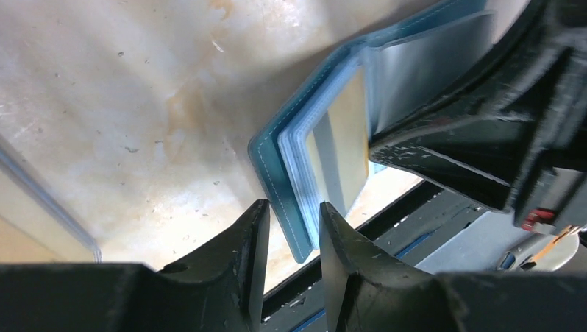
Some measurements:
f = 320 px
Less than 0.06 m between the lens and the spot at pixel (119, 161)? No.
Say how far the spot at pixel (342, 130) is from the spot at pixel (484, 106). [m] 0.062 m.
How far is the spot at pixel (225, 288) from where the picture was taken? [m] 0.062 m.
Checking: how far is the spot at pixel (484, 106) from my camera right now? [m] 0.126 m.
